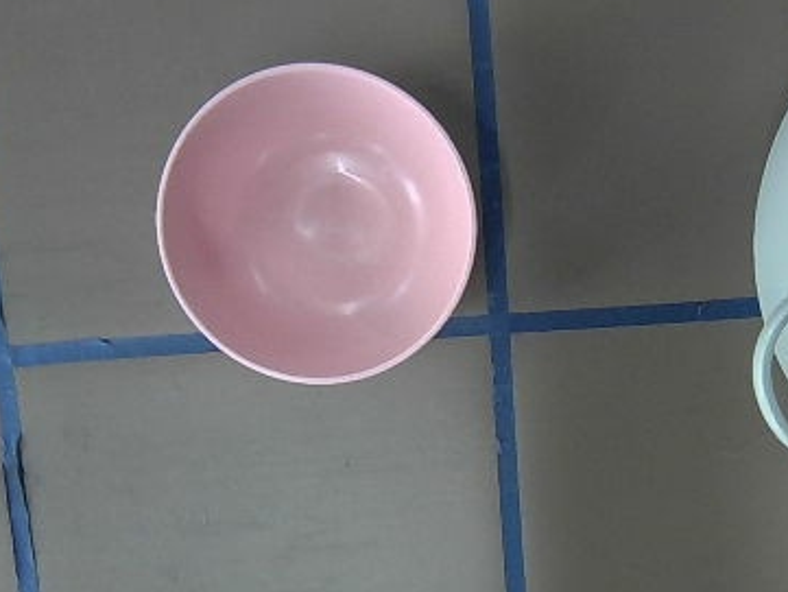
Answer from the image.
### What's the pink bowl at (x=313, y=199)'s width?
Roughly 13.3 cm.

